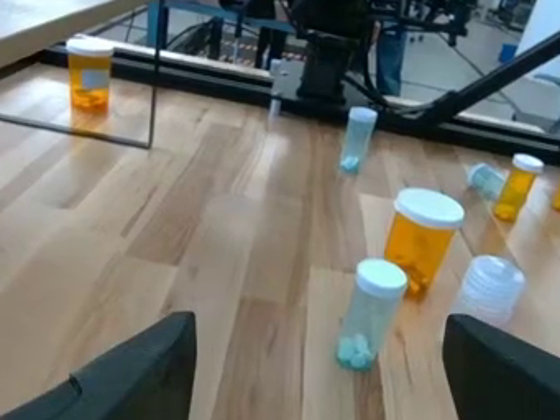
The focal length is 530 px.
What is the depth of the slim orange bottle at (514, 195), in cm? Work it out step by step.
Real size ≈ 6.5 cm
Edge pixels: (505, 221), (530, 157)
Size in the image = √((530 - 505)² + (221 - 157)²) = 69 px
Depth = focal length × real size / size in the image = 530 × 6.5 / 69 = 49.9 cm
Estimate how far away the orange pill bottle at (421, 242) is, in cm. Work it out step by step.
Real size ≈ 3.9 cm
Edge pixels: (392, 229), (445, 254)
Size in the image = √((445 - 392)² + (254 - 229)²) = 59 px
Depth = focal length × real size / size in the image = 530 × 3.9 / 59 = 35.0 cm
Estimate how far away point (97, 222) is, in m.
0.39
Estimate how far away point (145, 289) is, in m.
0.33
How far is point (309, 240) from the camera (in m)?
0.42
